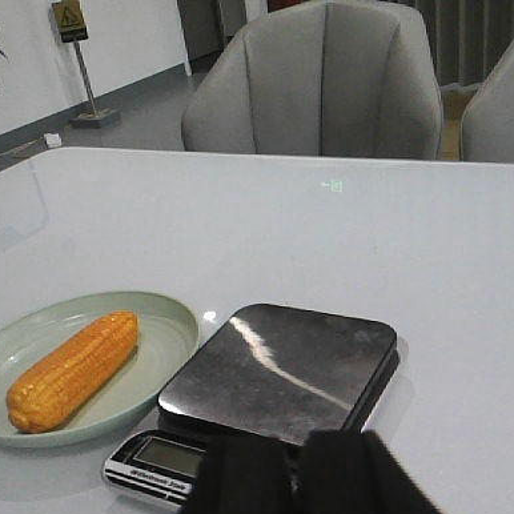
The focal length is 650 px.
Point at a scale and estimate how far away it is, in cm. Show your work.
Position in the image: (284, 373)
Opposite edges: (102, 476), (384, 324)
Size in the image = sqrt((384 - 102)^2 + (476 - 324)^2) = 320 px
Actual size ≈ 22.4 cm
Depth = focal length * actual size / size in the image = 650 * 22.4 / 320 = 45.5 cm
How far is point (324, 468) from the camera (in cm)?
10.1
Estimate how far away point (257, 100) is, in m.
1.25
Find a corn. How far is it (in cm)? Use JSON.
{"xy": [52, 389], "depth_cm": 47.0}
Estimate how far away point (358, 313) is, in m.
0.58
